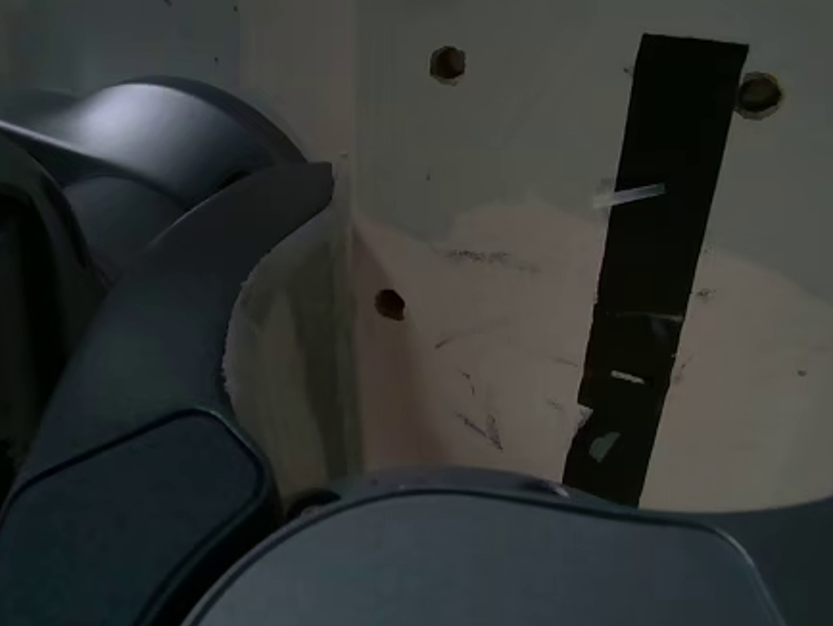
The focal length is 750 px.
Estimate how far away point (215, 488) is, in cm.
6.7
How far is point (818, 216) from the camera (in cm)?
15.6
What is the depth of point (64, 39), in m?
0.22
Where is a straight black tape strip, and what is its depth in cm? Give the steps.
Location: (682, 98)
Edges: (604, 256), (694, 276)
Size in the image = sqrt((694 - 604)**2 + (276 - 256)**2) = 92 px
Actual size ~ 2.0 cm
Distance = focal length * actual size / size in the image = 750 * 2.0 / 92 = 16.3 cm
